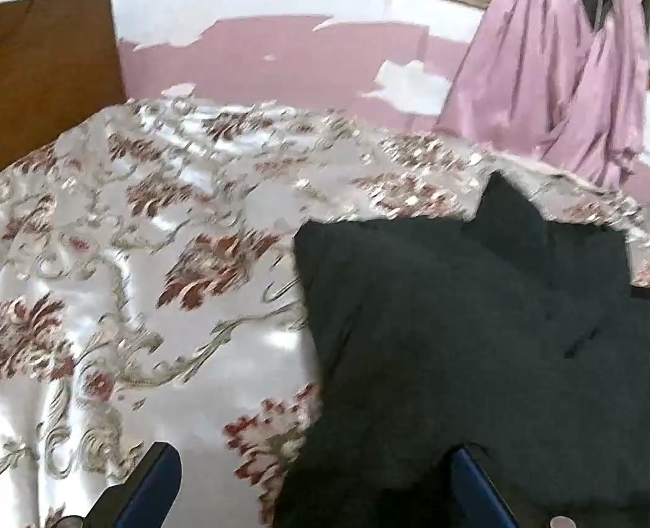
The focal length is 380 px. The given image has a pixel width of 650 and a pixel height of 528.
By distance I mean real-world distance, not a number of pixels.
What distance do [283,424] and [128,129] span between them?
955mm

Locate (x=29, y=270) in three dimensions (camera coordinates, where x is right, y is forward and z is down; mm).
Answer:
(-400, 409, -16)

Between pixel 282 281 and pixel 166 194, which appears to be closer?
pixel 282 281

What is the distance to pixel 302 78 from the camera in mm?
1072

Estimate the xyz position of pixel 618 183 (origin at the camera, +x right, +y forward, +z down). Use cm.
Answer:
(94.7, 96.3, -32.7)

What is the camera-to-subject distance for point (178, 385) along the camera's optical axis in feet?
0.732

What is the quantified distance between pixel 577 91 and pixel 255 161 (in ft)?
3.101

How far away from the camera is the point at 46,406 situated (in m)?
0.259

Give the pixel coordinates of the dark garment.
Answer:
(508, 360)

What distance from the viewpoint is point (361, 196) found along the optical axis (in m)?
0.458

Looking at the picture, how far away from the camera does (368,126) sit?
2.858 feet

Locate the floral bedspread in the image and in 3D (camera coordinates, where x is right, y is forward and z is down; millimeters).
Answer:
(88, 299), at (-277, 385, 28)

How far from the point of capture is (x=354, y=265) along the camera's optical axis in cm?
26.2

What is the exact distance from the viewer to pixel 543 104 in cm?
92.5

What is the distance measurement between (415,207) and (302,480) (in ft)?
1.255

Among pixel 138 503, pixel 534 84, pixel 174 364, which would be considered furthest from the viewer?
pixel 534 84

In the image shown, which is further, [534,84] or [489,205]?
[534,84]

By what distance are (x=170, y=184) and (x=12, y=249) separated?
302mm

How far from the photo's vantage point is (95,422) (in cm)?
22.5
